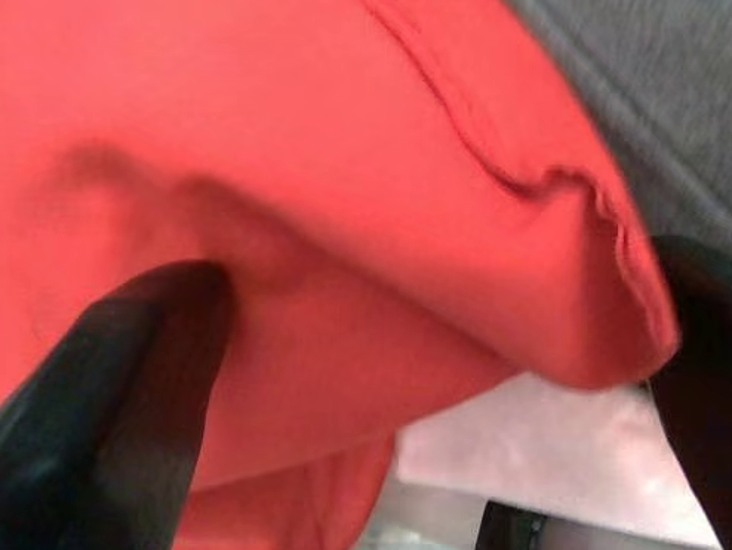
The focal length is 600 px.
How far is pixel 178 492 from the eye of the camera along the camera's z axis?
0.086m

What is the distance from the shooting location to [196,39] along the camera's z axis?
0.290 ft

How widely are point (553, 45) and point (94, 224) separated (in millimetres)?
84

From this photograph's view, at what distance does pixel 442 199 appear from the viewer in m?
0.073

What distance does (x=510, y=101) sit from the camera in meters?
0.072

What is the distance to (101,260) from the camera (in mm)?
110

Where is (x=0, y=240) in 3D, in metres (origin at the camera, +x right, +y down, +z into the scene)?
(-0.075, -0.007, 0.127)

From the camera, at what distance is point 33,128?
0.110 meters

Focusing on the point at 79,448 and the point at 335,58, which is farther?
the point at 335,58

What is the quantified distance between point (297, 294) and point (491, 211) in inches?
1.40

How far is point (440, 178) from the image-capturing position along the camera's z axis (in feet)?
0.241

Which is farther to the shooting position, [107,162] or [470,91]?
[107,162]

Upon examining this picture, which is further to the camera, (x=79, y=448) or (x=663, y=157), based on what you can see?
(x=663, y=157)

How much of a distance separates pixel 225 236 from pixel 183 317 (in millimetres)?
19

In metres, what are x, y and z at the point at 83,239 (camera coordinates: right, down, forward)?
(-0.051, -0.007, 0.111)

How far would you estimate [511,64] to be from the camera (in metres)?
0.075

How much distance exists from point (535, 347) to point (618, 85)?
46 mm

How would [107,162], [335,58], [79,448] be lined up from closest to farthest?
1. [79,448]
2. [335,58]
3. [107,162]

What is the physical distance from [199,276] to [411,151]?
0.036 meters

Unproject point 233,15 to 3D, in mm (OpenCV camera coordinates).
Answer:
(-19, -38, 87)

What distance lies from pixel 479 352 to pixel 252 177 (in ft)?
0.137

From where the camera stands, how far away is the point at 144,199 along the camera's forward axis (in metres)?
0.099

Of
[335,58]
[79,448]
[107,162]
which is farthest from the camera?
[107,162]
